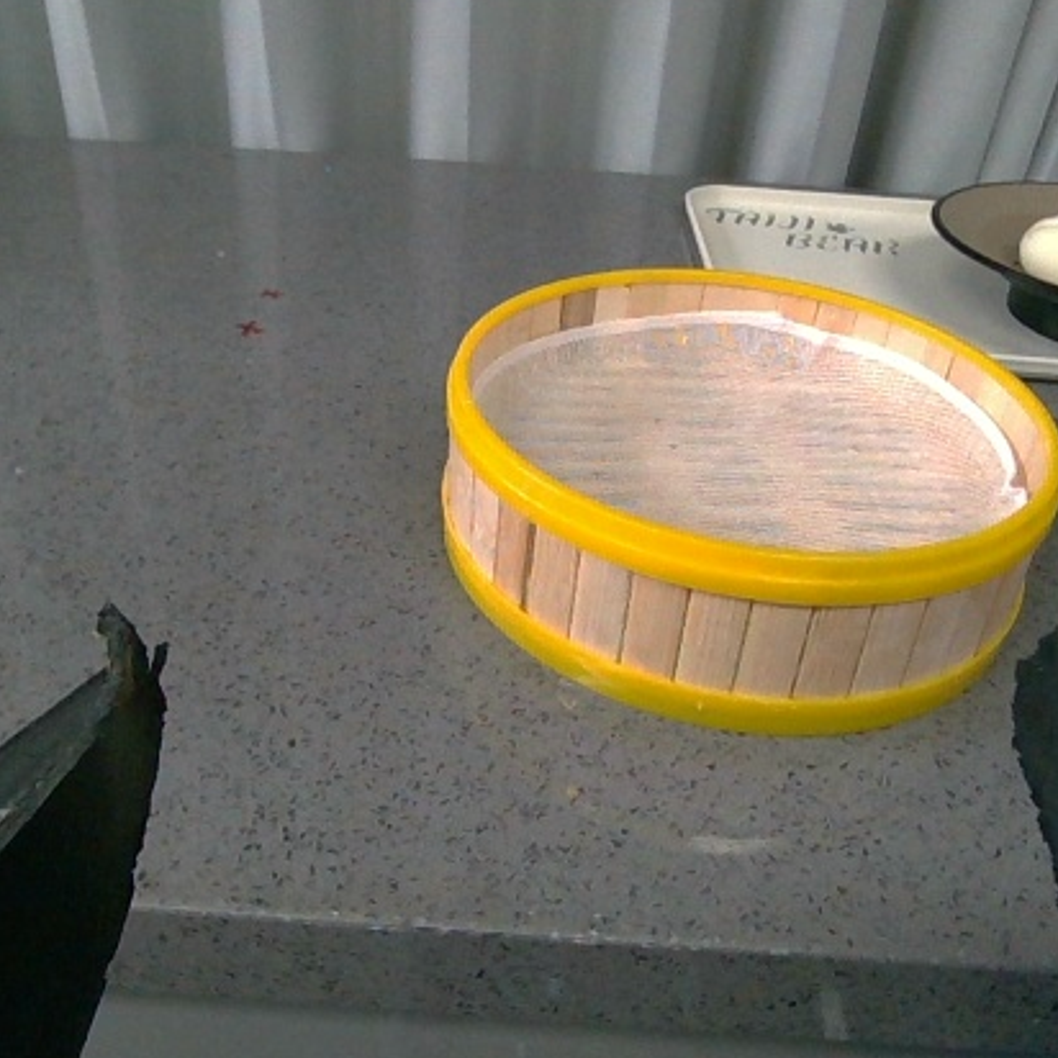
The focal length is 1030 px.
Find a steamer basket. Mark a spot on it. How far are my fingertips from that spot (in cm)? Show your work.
Where the fingertips would meet: pixel (576, 691), depth ≈ 10.2 cm
Steamer basket: pixel (689, 625), depth ≈ 30.0 cm
Ahead = object depth - fingertip depth = 30.0 - 10.2 = 19.8 cm
Right of the fingertips ≈ 5.1 cm
Down from the fingertips ≈ 2.3 cm
Distance = √(ahead² + right² + down²) = √(19.8² + 5.1² + 2.3²) = 20.6 cm
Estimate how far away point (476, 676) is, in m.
0.332
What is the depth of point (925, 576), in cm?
29.1
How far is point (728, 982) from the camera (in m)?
0.258
